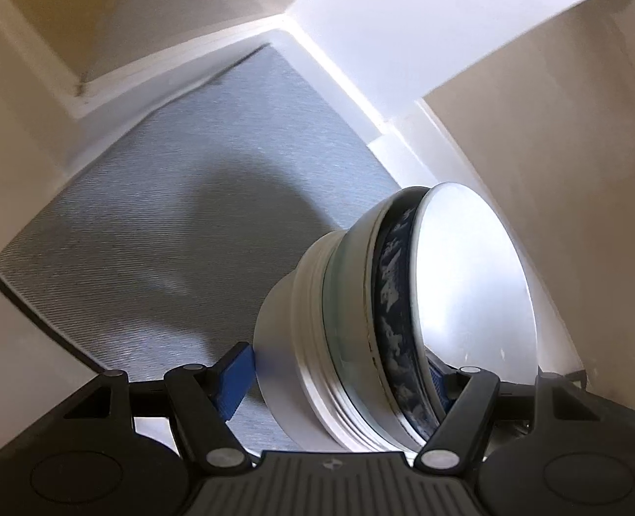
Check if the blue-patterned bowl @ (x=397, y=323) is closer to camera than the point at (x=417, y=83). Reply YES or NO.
YES
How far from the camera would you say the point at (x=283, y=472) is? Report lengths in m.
The scene depth at the point at (x=283, y=472) is 0.060 metres.
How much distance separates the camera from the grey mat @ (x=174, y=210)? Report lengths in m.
The camera is separated from the grey mat @ (x=174, y=210) by 0.161 metres.
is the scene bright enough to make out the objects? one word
Yes
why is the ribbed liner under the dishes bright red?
It's not red, it's grey.
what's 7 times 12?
7 times 12 is 84.
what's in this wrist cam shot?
A black gripper is around a stack of nested bowls and dishes, above a grey ribbed surface with raised white edging.
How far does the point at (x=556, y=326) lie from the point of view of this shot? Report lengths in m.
In camera coordinates, the point at (x=556, y=326) has a depth of 0.484 metres.
